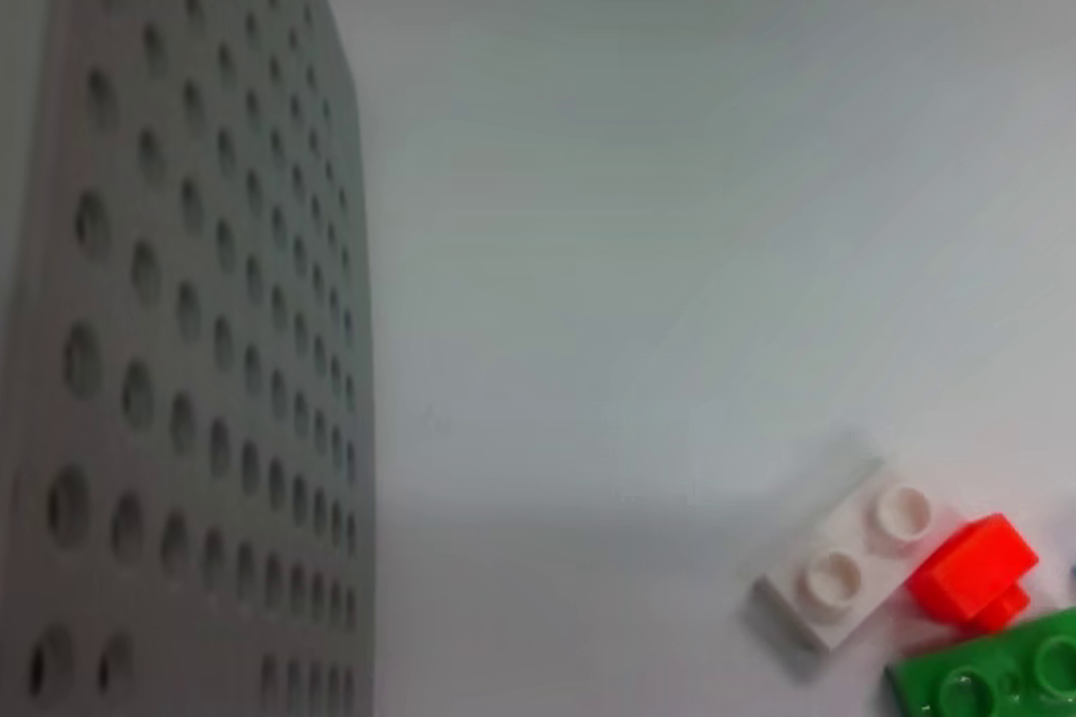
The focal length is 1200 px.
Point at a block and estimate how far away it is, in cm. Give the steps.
Location: (842, 569)
Edges: (792, 617), (921, 488)
Apparent span = sqrt((921 - 792)^2 + (617 - 488)^2) = 182 px
Real span: about 2.9 cm
Distance from the camera = focal length * real span / apparent span = 1200 * 2.9 / 182 = 19.1 cm
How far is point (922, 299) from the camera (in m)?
0.214
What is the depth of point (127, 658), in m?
0.084
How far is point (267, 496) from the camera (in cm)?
12.4
